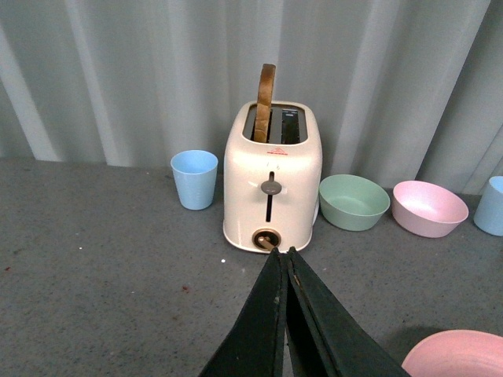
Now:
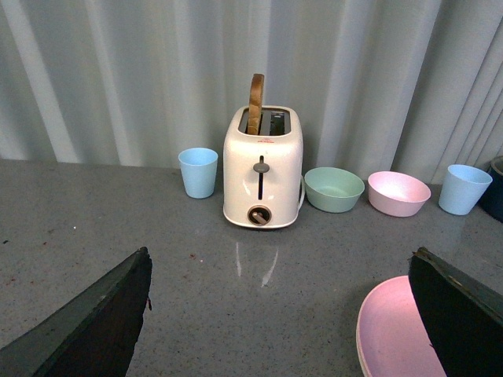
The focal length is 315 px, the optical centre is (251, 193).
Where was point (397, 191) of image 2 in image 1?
[427, 207]
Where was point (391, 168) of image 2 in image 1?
[418, 174]
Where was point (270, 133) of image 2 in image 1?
[282, 137]
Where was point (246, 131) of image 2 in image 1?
[252, 136]
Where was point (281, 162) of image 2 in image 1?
[295, 180]
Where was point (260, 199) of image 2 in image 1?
[268, 222]
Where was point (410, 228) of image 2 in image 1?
[443, 252]
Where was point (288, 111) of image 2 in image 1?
[302, 110]
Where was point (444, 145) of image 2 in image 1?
[482, 152]
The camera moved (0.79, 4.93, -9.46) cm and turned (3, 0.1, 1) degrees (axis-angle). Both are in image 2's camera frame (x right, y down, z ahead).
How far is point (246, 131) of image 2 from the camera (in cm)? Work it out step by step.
Same point in image 1: (252, 136)
Lens distortion: small
Without the rotation = (252, 136) rotated by (-3, -0.1, -1) degrees = (251, 153)
Shift in y = 153 - 131 = 22 px
Pixels from centre = 153 - 193 = -40 px
Depth = (focal length * move down - pixels from centre * move ahead) / shift = (315 * 4.93 - (-40) * (-9.46)) / 22 = (1552.95 - 378.4) / 22 = 1174.55 / 22 = 53.4 cm
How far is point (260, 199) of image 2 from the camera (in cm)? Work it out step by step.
Same point in image 1: (268, 222)
Lens distortion: small
Without the rotation = (268, 222) rotated by (-3, -0.1, -1) degrees = (268, 238)
Shift in y = 238 - 199 = 39 px
Pixels from centre = 238 - 193 = 45 px
Depth = (focal length * move down - pixels from centre * move ahead) / shift = (315 * 4.93 - 45 * (-9.46)) / 39 = (1552.95 - (-425.7)) / 39 = 1978.65 / 39 = 50.7 cm
